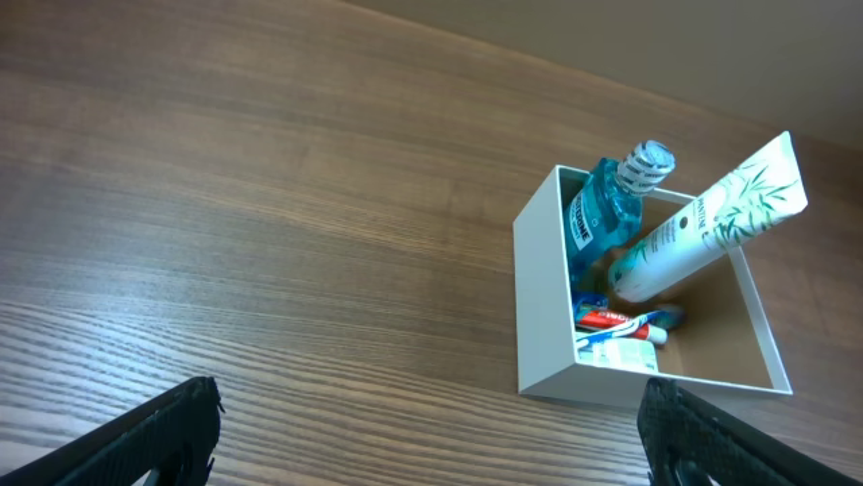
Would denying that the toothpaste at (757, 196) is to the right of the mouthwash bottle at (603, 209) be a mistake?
yes
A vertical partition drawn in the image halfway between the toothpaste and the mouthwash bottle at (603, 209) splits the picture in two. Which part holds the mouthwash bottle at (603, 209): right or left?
left
